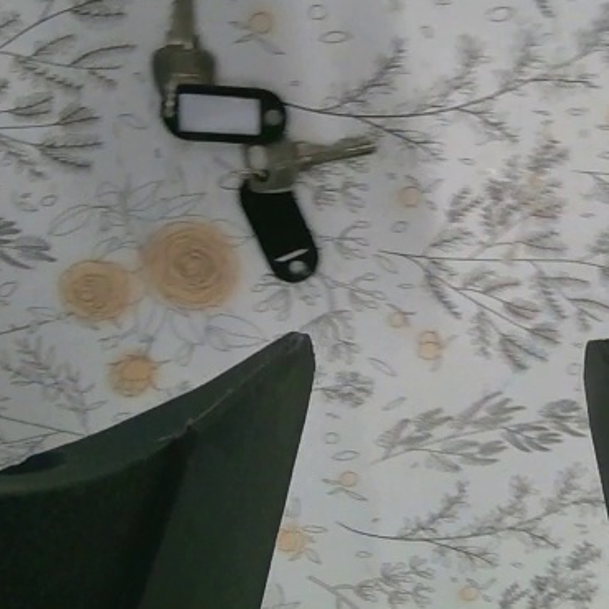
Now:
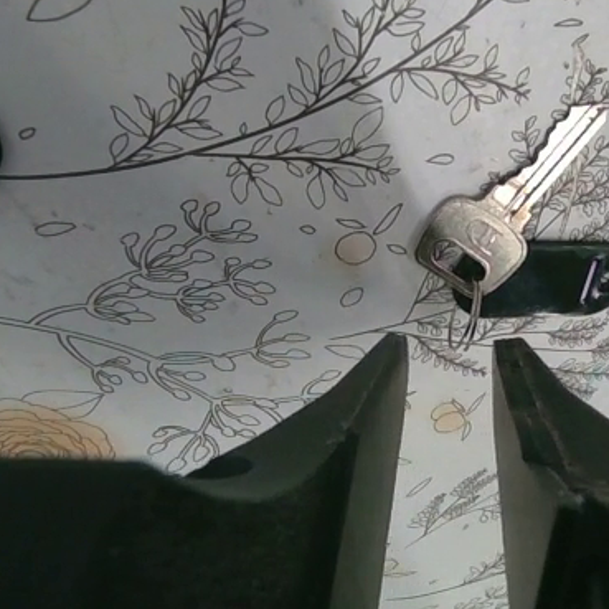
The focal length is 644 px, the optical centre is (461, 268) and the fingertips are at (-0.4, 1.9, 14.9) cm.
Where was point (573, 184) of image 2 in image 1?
[532, 201]
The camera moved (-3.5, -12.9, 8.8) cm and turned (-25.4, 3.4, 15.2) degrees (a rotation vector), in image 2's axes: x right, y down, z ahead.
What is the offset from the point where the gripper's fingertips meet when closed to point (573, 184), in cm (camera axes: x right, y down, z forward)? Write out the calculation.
Same point in image 1: (532, 201)
Lens distortion: small
With the camera's turn undone = (532, 201) rotated by (25.4, -3.4, -15.2) degrees = (436, -134)
Shift in y = -134 − 184 = -318 px
Pixels from centre = -134 − 268 = -402 px
Depth = (focal length × move down − pixels from centre × move ahead) ÷ shift = (644 × (-12.9) − (-402) × 8.8) ÷ (-318) = (-8307.6 − (-3537.6)) ÷ (-318) = -4770 ÷ (-318) = 15.0 cm
Right of the camera = (x − centre x) × depth ÷ focal length = (573 − 461) × 15.0 ÷ 644 = 2.6 cm
Down from the camera = (y − centre y) × depth ÷ focal length = (184 − 268) × 15.0 ÷ 644 = -2.0 cm
Offset = (right, down, depth) − fingertips = (2.6, -2.0, 15.0) − (-0.4, 1.9, 14.9) = (3.0, -3.9, 0.1) cm
Between the fingers? no
